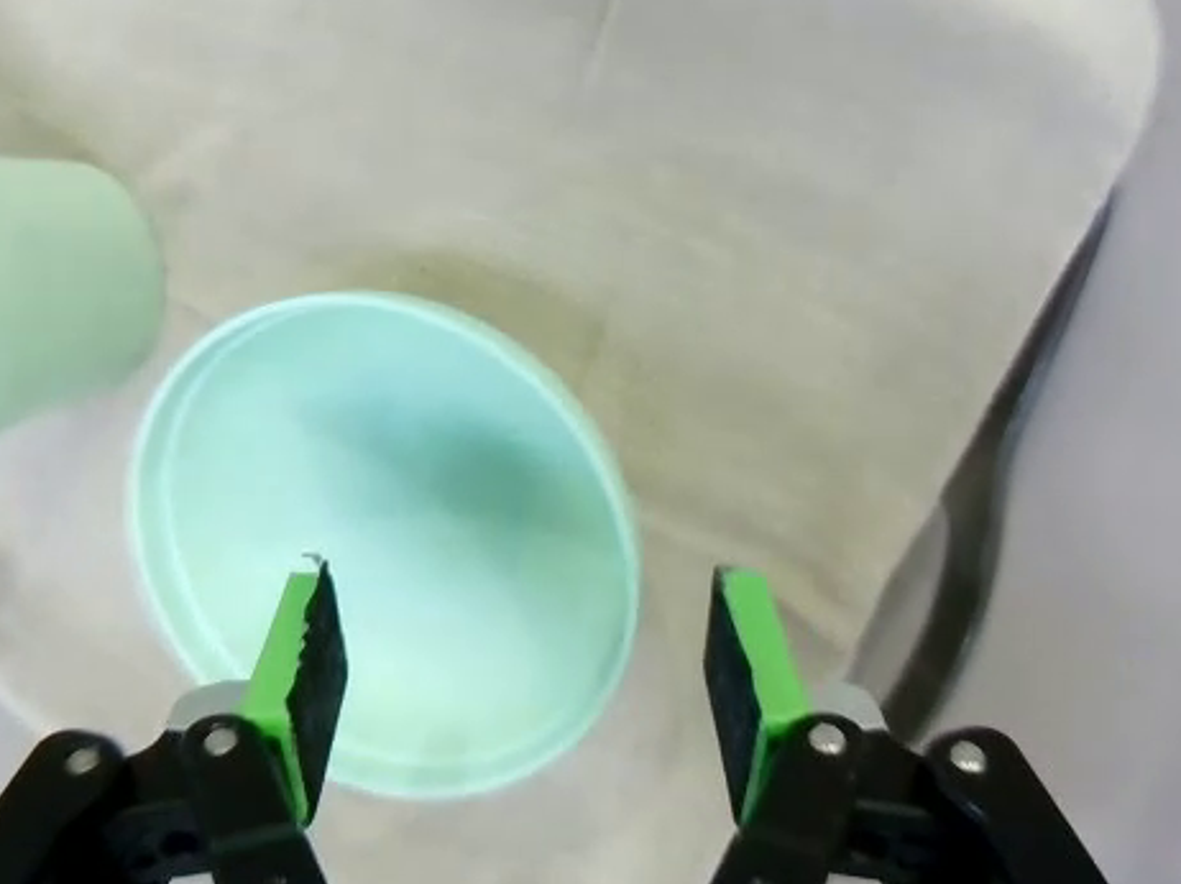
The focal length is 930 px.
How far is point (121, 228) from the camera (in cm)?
22.3
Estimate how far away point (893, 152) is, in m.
0.182
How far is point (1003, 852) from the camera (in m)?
0.076
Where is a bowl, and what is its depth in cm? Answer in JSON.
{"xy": [387, 537], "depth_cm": 21.7}
